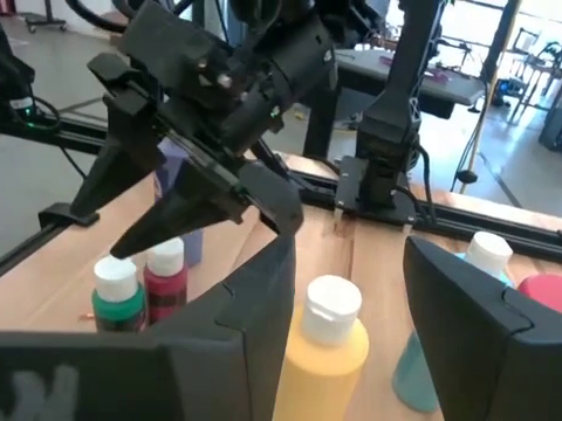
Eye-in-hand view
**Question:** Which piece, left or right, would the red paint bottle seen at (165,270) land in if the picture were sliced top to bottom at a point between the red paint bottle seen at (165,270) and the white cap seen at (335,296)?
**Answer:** left

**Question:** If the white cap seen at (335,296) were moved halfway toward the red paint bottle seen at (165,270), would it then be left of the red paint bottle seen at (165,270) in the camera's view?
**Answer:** no

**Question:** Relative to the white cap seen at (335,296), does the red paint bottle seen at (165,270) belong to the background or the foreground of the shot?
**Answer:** the background

